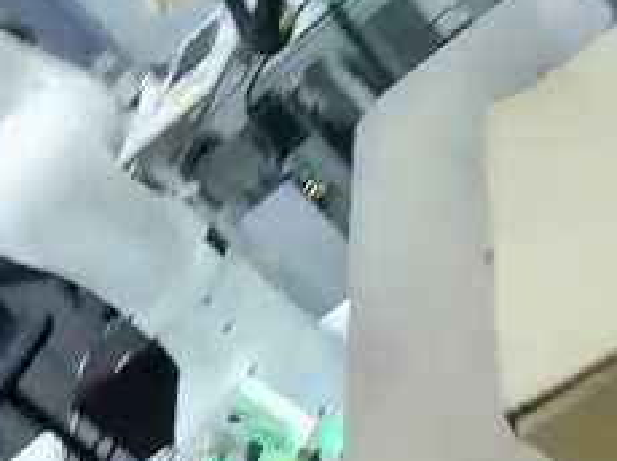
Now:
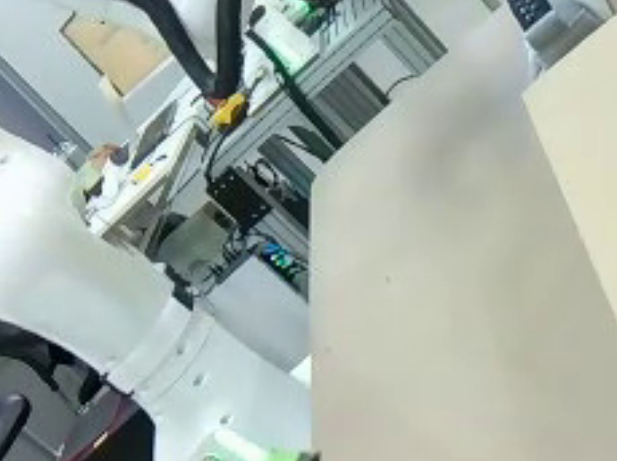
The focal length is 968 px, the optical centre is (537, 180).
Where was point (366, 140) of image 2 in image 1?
[413, 89]
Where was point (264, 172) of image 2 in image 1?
[305, 98]
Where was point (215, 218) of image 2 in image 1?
[253, 141]
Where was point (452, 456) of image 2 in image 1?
out of view
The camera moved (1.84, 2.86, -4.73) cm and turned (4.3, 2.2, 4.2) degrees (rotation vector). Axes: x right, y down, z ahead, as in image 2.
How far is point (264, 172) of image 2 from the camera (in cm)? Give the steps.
In image 1: (305, 98)
Lens distortion: too large to triangulate
Depth ≈ 236.9 cm
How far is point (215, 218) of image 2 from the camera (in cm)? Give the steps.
In image 1: (253, 141)
Lens distortion: too large to triangulate
Depth ≈ 251.9 cm
